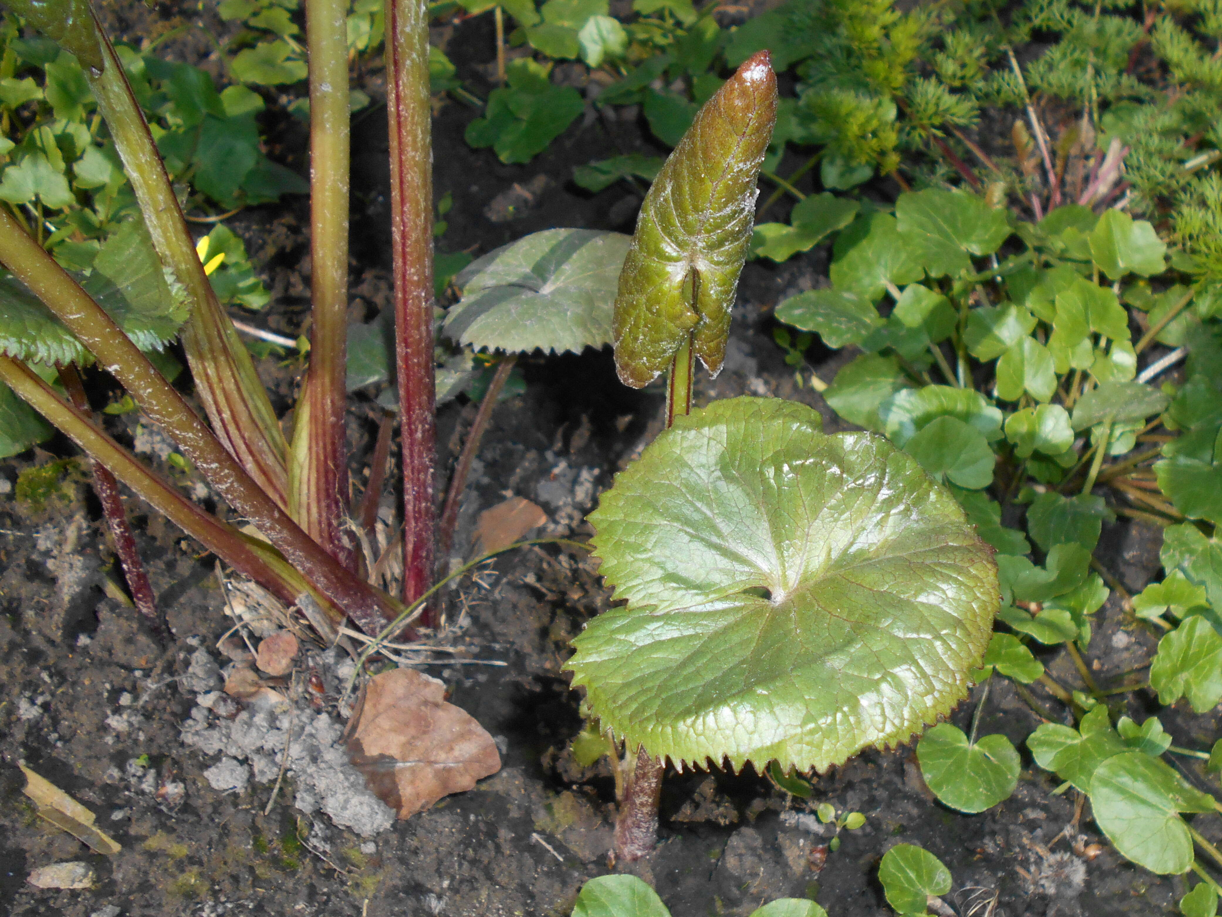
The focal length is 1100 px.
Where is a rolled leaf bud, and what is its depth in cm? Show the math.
Position in the image: (695, 232)
Edge pixels: (639, 387), (761, 52)
Span in pixels = sqrt((761 - 639)**2 + (387 - 52)**2) = 357 px
Actual span ~ 9.8 cm
Distance from the camera = focal length * actual span / span in pixels = 1100 * 9.8 / 357 = 30.2 cm
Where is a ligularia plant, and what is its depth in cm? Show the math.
Position in the image: (757, 528)
Edge pixels: (695, 119), (799, 767)
Span in pixels = sqrt((799 - 695)**2 + (767 - 119)**2) = 656 px
Actual span ~ 18.3 cm
Distance from the camera = focal length * actual span / span in pixels = 1100 * 18.3 / 656 = 30.7 cm
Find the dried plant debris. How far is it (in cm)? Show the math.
Position in the image: (417, 742)
Edge pixels: (361, 699), (474, 785)
Span in pixels = sqrt((474 - 361)**2 + (785 - 699)**2) = 142 px
Actual span ~ 5.1 cm
Distance from the camera = focal length * actual span / span in pixels = 1100 * 5.1 / 142 = 39.5 cm
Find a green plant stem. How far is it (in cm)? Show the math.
Position in the image: (206, 314)
Edge pixels: (100, 32), (280, 505)
Span in pixels = sqrt((280 - 100)**2 + (505 - 32)**2) = 506 px
Actual span ~ 16.8 cm
Distance from the camera = focal length * actual span / span in pixels = 1100 * 16.8 / 506 = 36.5 cm
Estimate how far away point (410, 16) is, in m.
0.319
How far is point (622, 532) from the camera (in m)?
0.324
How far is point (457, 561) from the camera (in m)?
0.443
